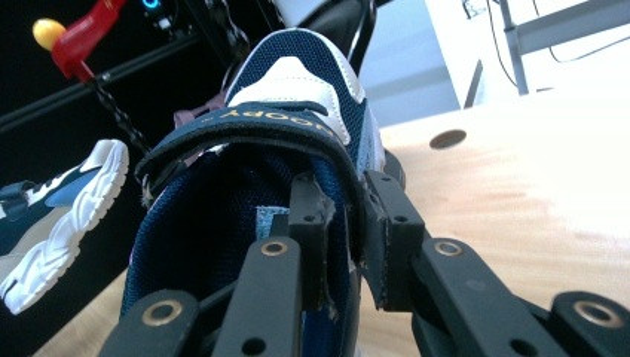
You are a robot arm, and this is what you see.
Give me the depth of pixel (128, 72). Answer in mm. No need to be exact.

1224mm.

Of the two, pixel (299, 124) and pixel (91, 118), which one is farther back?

Pixel (91, 118).

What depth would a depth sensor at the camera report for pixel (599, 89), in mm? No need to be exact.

373mm.

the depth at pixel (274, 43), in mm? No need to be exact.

172mm.

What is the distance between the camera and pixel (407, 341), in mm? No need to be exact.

238mm.

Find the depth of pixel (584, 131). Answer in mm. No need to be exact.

329mm.

